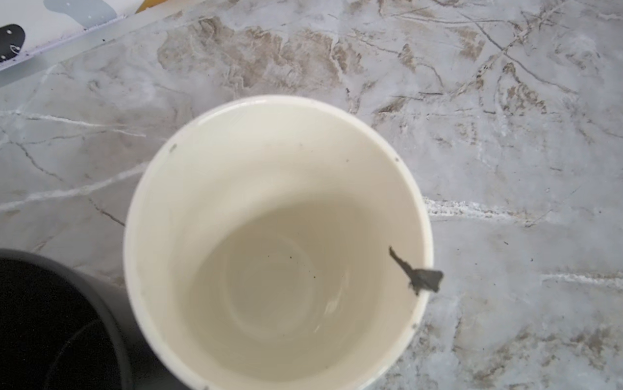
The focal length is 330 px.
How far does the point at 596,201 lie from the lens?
22.6cm

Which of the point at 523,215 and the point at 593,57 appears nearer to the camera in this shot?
the point at 523,215

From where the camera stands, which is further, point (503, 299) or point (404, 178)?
point (503, 299)

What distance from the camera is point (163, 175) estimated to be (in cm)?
8.9

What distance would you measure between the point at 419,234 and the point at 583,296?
0.175 m

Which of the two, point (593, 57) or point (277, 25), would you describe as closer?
point (277, 25)

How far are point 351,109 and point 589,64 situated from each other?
0.186 metres

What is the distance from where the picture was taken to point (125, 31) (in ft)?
0.802

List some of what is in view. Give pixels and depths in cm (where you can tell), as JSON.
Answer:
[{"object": "upright mug", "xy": [276, 256]}, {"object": "bench", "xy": [560, 230], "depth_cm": 21.5}]

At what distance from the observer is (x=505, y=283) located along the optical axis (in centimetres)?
19.6

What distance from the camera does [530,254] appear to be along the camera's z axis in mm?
206

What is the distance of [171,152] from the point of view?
90 millimetres

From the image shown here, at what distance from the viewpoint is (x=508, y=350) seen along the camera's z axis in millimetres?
181

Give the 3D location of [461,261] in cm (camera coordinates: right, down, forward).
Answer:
(8.8, 3.8, 19.9)

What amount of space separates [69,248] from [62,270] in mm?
118

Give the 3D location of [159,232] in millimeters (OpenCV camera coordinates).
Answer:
(-43, 10, 89)

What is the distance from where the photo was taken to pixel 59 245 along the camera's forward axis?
0.572 ft

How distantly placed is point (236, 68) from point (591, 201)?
0.810ft
